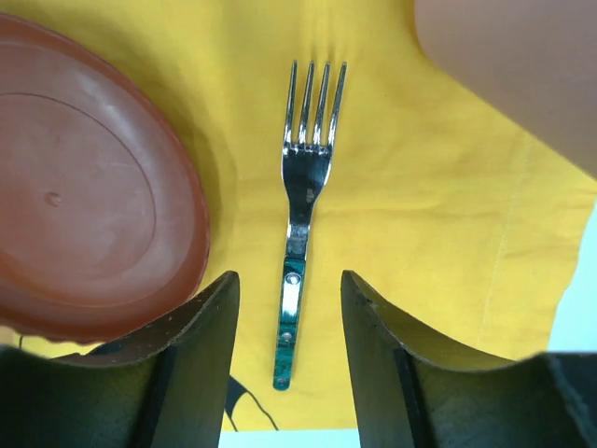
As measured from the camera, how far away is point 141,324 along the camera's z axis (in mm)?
215

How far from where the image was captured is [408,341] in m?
0.080

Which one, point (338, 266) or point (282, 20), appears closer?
point (282, 20)

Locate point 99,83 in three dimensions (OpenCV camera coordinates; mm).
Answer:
(-87, -63, 158)

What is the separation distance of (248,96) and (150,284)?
0.123 m

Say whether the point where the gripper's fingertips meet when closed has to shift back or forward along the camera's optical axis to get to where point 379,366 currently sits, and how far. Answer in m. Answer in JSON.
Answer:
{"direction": "back", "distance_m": 0.065}

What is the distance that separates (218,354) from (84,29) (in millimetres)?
144

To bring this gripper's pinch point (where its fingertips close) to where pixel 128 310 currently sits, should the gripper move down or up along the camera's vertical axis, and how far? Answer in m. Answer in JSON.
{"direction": "down", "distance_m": 0.030}

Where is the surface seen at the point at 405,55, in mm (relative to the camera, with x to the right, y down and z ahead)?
(45, -72, 153)

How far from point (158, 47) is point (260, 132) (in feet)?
0.182

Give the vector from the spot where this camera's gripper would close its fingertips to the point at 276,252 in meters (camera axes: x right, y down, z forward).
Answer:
(-0.008, -0.006, 0.055)

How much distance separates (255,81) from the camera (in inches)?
6.29

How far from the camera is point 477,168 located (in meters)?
0.177

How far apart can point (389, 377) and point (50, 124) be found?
184mm

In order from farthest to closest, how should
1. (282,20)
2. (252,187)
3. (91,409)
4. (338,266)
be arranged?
(338,266), (252,187), (282,20), (91,409)

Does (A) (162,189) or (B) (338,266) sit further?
(B) (338,266)

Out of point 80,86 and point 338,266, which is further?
point 338,266

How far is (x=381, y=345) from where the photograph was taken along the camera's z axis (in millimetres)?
82

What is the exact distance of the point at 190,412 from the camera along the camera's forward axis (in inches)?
3.10

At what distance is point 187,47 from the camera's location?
15.3 centimetres

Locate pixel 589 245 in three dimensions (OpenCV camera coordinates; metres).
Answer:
(0.159, 0.010, 0.197)

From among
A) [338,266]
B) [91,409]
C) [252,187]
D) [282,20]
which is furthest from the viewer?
[338,266]

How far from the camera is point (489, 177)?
0.587 feet

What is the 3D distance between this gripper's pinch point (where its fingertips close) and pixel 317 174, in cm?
5.5

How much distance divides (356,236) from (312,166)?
48 mm

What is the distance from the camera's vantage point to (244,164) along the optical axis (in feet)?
0.588

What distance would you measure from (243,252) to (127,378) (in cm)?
15.6
